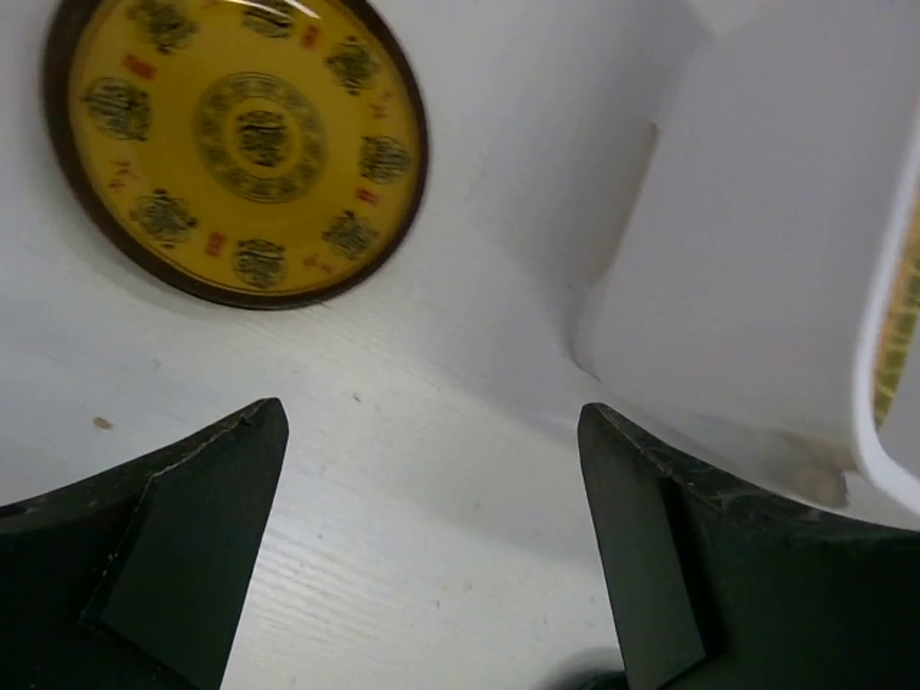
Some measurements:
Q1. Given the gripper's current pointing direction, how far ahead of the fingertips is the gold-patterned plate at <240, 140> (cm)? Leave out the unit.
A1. 13.7

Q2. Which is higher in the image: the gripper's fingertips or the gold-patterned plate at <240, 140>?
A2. the gold-patterned plate at <240, 140>

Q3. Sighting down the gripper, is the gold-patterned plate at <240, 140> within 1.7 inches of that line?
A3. no

